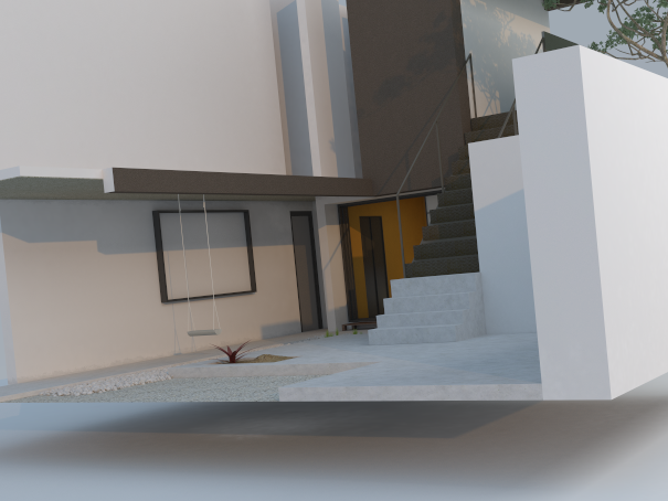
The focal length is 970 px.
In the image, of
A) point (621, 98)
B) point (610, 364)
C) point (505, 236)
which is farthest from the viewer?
point (505, 236)

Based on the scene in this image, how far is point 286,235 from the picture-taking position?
16088 millimetres

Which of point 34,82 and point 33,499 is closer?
point 33,499

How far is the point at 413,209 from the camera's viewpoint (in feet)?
58.8

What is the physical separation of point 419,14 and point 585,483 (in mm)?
8947

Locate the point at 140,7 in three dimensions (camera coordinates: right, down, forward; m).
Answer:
(-2.69, -3.40, 13.86)

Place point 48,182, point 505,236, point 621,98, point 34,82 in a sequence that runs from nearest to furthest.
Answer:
1. point 621,98
2. point 48,182
3. point 505,236
4. point 34,82

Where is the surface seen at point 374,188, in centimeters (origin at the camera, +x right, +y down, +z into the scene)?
(62, -94, 1468)

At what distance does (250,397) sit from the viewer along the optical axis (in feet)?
27.6

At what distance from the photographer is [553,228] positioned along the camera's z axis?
6569mm

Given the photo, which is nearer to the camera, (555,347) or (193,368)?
(555,347)

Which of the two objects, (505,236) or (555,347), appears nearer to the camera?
(555,347)

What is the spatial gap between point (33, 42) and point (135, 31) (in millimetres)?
1784

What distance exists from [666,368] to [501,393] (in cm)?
150

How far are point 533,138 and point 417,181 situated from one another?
762 cm

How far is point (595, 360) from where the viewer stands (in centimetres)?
643

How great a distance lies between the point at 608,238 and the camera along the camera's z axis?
6593 millimetres

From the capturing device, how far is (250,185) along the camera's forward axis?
12.4 metres

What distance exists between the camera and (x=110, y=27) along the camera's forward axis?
13373 millimetres

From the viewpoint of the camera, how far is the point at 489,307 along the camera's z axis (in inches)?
445

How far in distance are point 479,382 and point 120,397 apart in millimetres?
3945

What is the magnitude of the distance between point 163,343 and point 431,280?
4.18 metres

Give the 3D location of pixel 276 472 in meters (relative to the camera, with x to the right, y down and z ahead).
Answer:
(-0.49, 1.90, 8.26)
